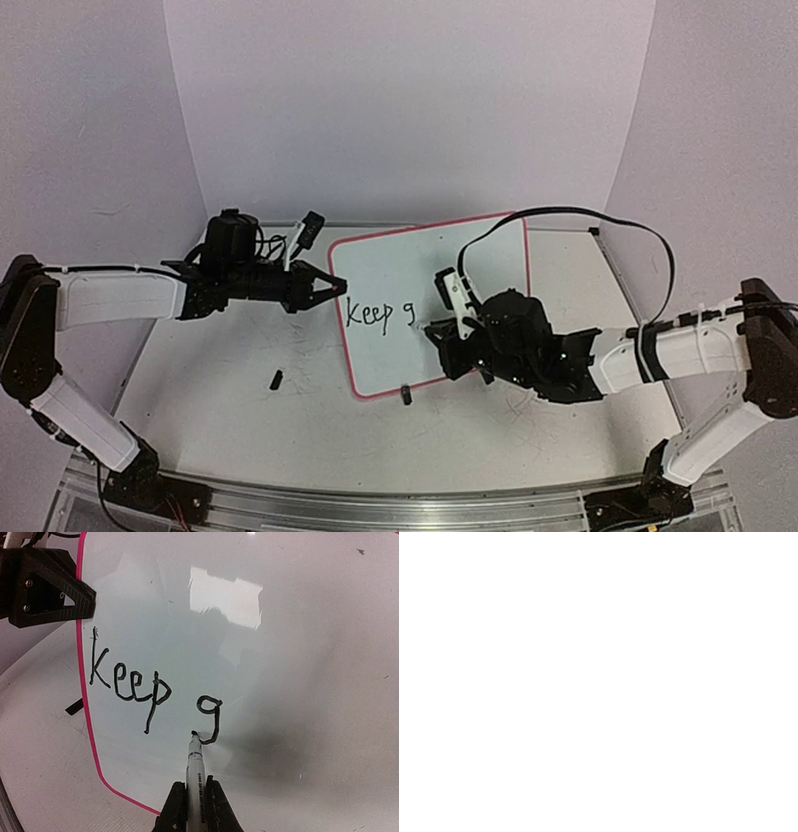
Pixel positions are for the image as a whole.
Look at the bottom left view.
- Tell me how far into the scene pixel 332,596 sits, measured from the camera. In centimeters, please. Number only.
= 8.7
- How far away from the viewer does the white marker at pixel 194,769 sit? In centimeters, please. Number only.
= 10.3
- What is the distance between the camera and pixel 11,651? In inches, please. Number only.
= 17.6
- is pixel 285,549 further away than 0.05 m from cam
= yes
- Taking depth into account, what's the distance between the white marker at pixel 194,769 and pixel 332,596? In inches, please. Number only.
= 4.4
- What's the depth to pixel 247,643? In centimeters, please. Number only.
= 11.2
